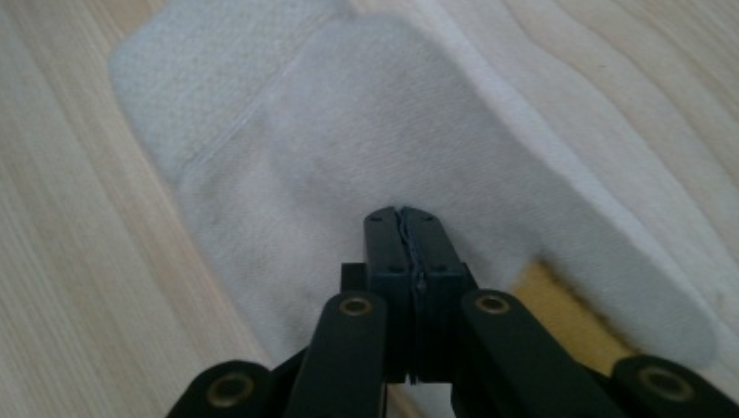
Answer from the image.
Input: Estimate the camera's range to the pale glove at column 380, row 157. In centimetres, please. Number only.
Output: 10.5
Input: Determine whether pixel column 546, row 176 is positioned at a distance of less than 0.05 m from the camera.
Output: no
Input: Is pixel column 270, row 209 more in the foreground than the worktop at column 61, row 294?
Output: yes
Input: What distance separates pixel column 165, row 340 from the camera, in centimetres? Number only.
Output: 12.5
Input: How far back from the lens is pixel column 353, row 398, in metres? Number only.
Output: 0.050
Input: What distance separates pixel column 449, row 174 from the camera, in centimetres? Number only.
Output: 10.6
